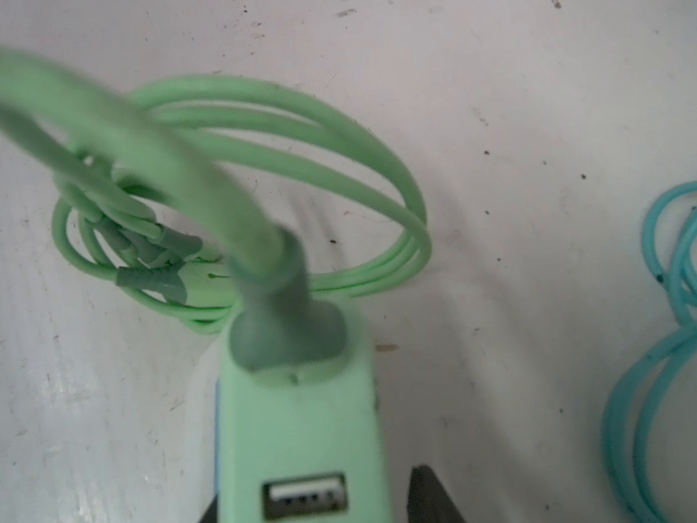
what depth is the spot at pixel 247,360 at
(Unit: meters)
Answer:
Roughly 0.064 meters.
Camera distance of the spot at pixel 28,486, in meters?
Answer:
It's roughly 0.122 meters from the lens.
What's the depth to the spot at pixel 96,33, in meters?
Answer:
It's roughly 0.192 meters from the lens.
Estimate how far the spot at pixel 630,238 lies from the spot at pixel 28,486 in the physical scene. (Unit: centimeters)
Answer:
Straight line: 22.3 centimeters.
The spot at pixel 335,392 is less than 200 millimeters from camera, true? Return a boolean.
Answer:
true
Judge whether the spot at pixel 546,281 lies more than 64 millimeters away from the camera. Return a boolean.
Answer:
true
